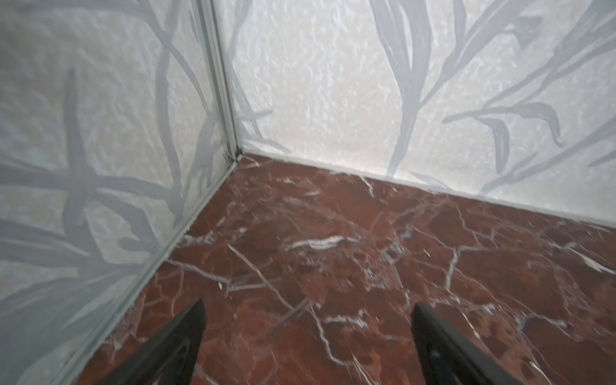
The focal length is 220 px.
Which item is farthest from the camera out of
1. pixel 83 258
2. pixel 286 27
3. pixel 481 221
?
pixel 481 221

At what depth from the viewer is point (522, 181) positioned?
45.6 centimetres

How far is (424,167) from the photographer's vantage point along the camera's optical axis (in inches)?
19.18

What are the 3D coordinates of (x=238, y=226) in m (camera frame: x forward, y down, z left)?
(0.372, 0.056, 0.117)

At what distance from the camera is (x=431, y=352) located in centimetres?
8.0

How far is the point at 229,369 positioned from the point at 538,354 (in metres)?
0.375

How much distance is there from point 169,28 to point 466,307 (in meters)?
0.583

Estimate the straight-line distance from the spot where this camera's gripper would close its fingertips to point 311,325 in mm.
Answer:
211

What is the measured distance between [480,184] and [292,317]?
48.1cm

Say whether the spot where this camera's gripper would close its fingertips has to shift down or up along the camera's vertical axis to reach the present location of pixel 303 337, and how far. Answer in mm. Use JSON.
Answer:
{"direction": "down", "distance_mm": 117}

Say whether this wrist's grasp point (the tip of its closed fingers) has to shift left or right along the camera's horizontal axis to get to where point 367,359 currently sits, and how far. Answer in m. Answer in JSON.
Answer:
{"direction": "right", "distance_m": 0.072}

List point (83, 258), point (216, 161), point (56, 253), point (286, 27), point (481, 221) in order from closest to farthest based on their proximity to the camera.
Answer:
point (56, 253), point (83, 258), point (286, 27), point (481, 221), point (216, 161)

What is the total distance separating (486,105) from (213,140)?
54.5 centimetres

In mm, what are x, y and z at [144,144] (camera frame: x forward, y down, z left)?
(330, -67, 248)

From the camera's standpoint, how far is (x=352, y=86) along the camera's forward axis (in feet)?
1.370

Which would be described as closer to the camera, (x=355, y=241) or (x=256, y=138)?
(x=355, y=241)

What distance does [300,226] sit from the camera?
1.251ft

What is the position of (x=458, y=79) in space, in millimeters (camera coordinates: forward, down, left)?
(374, -180, -263)

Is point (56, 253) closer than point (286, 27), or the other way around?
point (56, 253)

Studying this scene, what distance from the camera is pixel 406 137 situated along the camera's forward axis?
455 mm

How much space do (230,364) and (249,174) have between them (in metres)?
0.312

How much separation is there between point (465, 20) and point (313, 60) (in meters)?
0.239

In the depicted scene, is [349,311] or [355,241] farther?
[355,241]

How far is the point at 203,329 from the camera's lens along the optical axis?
97 millimetres

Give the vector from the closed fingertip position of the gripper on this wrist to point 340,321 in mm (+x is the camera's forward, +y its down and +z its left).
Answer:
(187, 107, -44)

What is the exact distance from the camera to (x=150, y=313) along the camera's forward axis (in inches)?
10.71

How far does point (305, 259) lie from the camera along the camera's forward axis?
1.111ft
